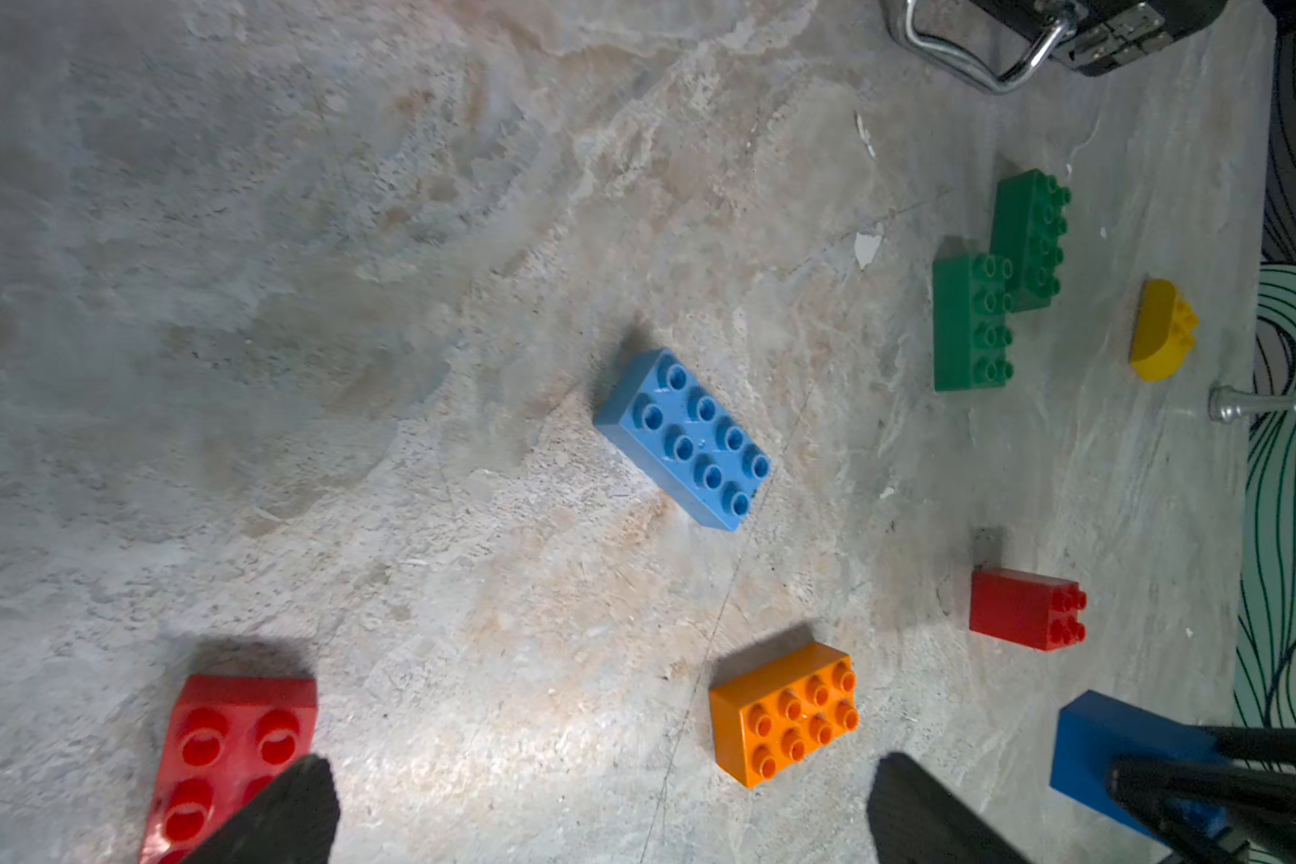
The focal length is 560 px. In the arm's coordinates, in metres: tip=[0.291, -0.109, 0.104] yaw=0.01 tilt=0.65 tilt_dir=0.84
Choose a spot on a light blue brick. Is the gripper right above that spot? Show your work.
Light blue brick: at (663, 420)
Spot straight below the gripper: (466, 623)
Offset right in the picture ≈ 0.060 m
Offset up in the picture ≈ 0.062 m
Picture right, in the arm's axes = (cos(yaw), sin(yaw)) = (cos(0.01), sin(0.01)) = (1.000, 0.010)
Picture up, in the arm's axes = (-sin(yaw), cos(yaw)) = (-0.010, 1.000)
Move = offset right × picture right + offset up × picture up = 0.060 × (1.000, 0.010) + 0.062 × (-0.010, 1.000) = (0.059, 0.063) m
Target = tip + move = (0.291, -0.109) + (0.059, 0.063) = (0.350, -0.046) m
Distance to move = √(0.059² + 0.063²) = 0.086 m
Lined up (within 0.02 m)? 0.086 ≥ 0.02, so no
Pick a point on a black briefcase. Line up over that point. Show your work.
Black briefcase: at (1097, 11)
Spot straight below the gripper: (466, 623)
Offset right in the picture ≈ 0.323 m
Offset up in the picture ≈ 0.270 m
Picture right, in the arm's axes = (cos(yaw), sin(yaw)) = (cos(0.01), sin(0.01)) = (1.000, 0.010)
Picture up, in the arm's axes = (-sin(yaw), cos(yaw)) = (-0.010, 1.000)
Move = offset right × picture right + offset up × picture up = 0.323 × (1.000, 0.010) + 0.270 × (-0.010, 1.000) = (0.320, 0.273) m
Target = tip + move = (0.291, -0.109) + (0.320, 0.273) = (0.611, 0.164) m
Distance to move = √(0.320² + 0.273²) = 0.421 m
Lined up already (within 0.02 m)? 0.421 ≥ 0.02, so no
